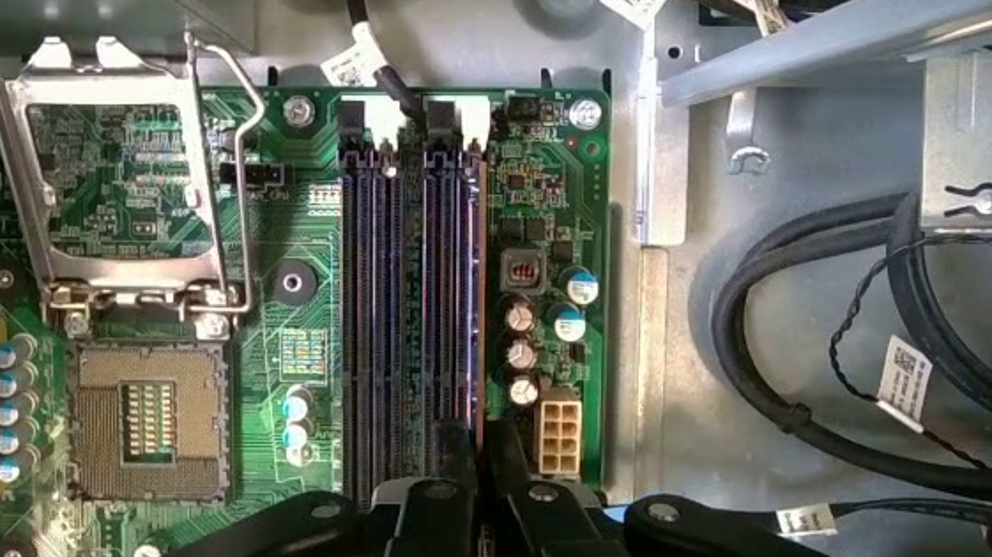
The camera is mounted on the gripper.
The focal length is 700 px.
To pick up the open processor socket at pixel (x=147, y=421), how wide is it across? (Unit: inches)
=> About 1.6 in across.
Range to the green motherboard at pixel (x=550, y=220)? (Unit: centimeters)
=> Its depth is about 17.7 cm.
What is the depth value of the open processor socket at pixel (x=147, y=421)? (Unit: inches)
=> Maybe 7.1 in.
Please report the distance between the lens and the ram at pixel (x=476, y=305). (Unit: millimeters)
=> I'd say 165 mm.
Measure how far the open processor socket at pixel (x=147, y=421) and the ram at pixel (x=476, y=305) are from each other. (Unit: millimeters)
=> It's about 91 mm.
